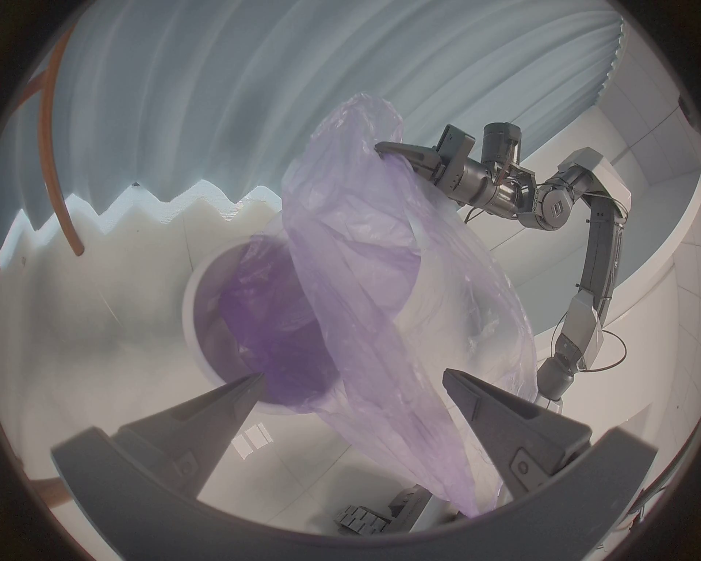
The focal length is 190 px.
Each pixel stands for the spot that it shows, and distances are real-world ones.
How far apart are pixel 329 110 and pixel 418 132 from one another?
0.379 m

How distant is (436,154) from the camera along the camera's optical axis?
0.575 ft

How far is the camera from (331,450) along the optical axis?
13.24 inches

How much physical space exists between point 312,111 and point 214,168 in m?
0.314

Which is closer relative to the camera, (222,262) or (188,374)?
(222,262)

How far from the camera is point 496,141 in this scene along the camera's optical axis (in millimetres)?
166

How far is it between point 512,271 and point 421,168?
206.3cm

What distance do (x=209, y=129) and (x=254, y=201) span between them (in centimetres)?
29.0

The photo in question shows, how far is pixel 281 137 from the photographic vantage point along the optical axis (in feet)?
1.392

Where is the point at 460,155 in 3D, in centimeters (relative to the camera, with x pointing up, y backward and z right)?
(13.3, -16.0, 11.6)

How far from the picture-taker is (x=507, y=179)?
0.587 ft

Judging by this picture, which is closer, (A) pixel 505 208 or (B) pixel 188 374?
(A) pixel 505 208

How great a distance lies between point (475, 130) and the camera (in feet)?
2.090

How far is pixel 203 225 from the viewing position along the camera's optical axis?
417 mm

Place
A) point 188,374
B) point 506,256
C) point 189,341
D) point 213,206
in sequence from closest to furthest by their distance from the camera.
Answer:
point 189,341 < point 188,374 < point 213,206 < point 506,256

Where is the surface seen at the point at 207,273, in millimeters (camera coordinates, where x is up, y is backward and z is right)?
(9, -180, -159)

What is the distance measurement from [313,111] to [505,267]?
2.074 m

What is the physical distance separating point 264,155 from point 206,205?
22.3 cm

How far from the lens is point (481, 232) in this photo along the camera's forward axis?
1649mm

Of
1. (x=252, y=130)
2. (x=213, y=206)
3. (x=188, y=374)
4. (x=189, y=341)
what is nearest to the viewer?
(x=189, y=341)

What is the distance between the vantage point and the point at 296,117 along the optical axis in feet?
1.273

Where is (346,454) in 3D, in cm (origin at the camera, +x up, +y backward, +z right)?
(-40.9, -34.7, -1.1)
